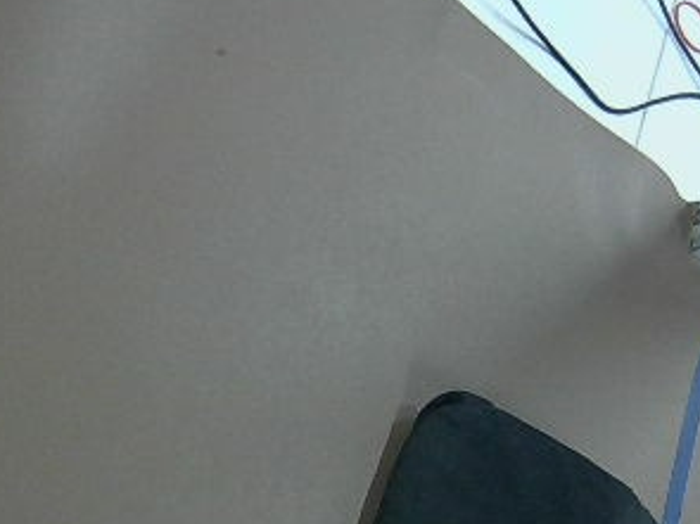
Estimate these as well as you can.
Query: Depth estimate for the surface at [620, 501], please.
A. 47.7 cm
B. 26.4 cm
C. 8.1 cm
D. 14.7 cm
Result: A.
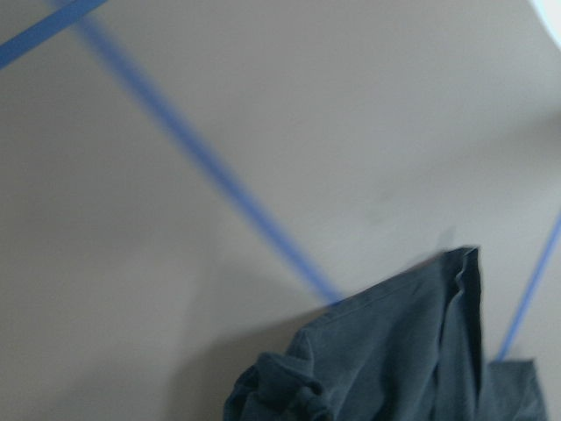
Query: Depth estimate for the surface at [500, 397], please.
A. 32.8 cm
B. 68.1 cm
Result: A.
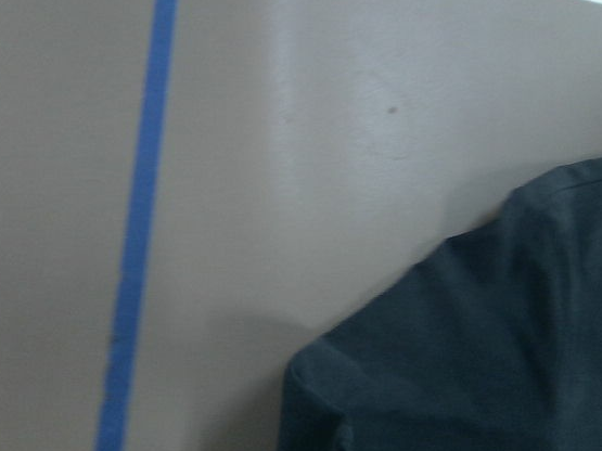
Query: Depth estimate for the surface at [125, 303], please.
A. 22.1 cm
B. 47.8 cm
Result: A.
